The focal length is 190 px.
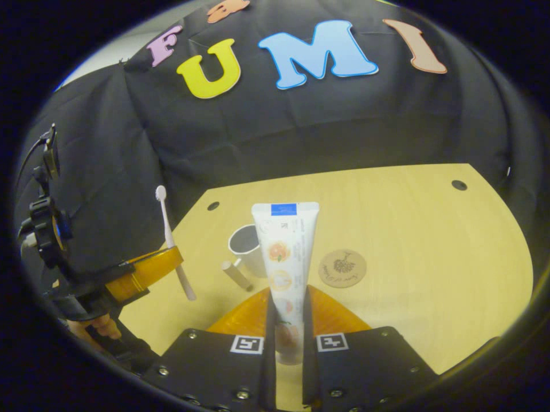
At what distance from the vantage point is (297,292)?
10.8cm

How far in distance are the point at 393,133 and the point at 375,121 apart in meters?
0.075

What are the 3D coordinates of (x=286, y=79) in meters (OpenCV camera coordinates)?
(0.027, -0.477, 0.472)

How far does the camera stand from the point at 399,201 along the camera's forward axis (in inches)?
15.13

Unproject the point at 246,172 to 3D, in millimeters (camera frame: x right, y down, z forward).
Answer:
(-123, -163, 770)

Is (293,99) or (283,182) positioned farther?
(283,182)

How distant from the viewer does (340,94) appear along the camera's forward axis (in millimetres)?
443

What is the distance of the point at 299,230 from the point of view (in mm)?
90

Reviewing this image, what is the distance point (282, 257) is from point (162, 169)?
109.3cm

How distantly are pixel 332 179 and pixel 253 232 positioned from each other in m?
0.364

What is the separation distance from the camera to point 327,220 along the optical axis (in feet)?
1.370

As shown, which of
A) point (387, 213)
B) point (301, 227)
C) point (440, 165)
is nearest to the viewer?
point (301, 227)

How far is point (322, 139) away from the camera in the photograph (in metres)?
0.572

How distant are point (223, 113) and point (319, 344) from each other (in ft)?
2.577

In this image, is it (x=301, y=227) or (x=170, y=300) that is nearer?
(x=301, y=227)

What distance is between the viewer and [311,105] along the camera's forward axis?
50.4cm

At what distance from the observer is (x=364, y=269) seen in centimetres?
27.0
